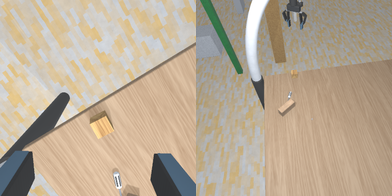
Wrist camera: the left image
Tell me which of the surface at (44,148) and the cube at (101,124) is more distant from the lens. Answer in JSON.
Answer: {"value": "surface at (44,148)"}
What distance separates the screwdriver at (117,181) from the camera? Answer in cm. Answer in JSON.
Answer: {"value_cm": 48.2}
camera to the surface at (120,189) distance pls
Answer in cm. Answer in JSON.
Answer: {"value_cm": 51.0}
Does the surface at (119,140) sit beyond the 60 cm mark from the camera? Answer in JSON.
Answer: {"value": false}
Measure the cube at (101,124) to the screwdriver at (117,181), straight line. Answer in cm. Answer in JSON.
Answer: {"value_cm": 19.3}
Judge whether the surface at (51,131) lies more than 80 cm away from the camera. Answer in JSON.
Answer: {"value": false}
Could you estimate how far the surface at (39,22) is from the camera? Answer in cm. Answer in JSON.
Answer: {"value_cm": 115.6}
